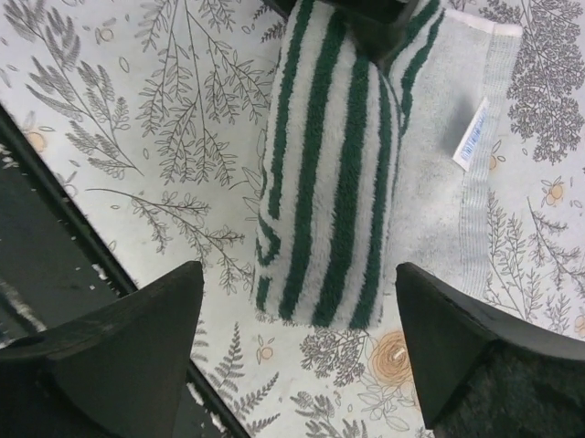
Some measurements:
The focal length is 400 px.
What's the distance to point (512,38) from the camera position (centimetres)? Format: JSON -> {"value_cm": 23.1}
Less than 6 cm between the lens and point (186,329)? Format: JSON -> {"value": false}
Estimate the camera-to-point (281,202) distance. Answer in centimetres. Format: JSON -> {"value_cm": 17.7}
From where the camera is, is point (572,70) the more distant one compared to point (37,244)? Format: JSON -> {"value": true}
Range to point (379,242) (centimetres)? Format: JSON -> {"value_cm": 18.3}
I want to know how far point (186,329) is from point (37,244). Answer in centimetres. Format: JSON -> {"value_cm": 13.0}
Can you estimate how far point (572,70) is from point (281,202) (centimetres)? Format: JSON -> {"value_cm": 24.2}
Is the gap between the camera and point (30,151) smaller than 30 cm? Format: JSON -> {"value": true}
